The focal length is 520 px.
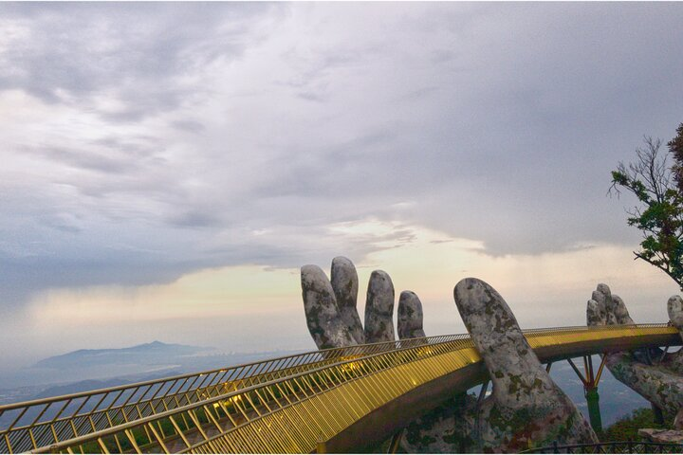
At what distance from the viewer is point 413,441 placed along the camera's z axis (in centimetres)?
2697

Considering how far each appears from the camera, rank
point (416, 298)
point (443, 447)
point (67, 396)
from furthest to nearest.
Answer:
point (416, 298) → point (443, 447) → point (67, 396)

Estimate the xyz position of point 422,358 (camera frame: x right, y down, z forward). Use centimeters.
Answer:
(352, 570, 2272)

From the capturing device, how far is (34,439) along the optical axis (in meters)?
11.0

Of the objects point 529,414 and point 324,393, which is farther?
point 529,414

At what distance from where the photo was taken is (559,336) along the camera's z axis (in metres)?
36.1

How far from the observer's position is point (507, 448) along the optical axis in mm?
23500

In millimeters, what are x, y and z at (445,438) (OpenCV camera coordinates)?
(5209, 10585, 26266)

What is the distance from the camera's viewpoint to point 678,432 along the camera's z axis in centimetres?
2578

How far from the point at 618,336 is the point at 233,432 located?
3613cm

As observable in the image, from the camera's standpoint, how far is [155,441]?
14219mm

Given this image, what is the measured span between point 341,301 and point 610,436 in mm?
19733

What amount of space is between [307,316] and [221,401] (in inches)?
783

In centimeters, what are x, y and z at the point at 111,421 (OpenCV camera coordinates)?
(-543, 458, 1235)

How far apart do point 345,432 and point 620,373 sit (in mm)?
34877

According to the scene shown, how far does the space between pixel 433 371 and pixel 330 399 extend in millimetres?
8572

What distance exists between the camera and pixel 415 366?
21.6 meters

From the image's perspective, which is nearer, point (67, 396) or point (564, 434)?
point (67, 396)

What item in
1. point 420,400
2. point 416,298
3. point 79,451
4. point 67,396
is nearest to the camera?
point 67,396

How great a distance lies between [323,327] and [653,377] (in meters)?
25.0

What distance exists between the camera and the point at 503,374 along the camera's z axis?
2527 cm

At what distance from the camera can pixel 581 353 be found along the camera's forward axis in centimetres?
3841

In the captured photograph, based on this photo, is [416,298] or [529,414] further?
[416,298]
